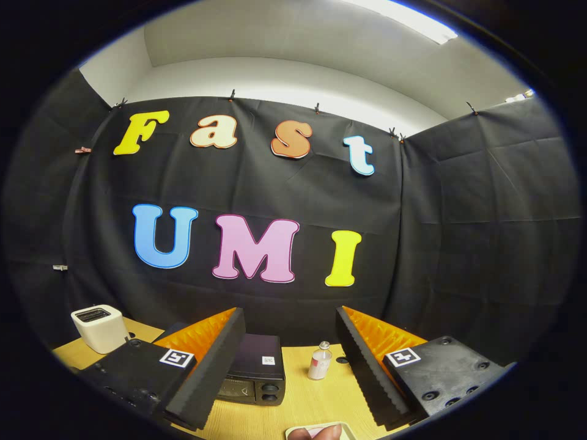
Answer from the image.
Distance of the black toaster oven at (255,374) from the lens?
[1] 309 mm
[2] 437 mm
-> 1
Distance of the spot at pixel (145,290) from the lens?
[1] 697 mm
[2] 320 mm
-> 1
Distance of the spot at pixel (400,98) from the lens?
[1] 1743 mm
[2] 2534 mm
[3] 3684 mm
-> 1
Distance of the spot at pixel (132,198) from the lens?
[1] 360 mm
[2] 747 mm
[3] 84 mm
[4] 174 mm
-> 2
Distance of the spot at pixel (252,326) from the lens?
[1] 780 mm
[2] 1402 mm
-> 1
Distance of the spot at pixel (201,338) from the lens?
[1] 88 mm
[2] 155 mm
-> 1
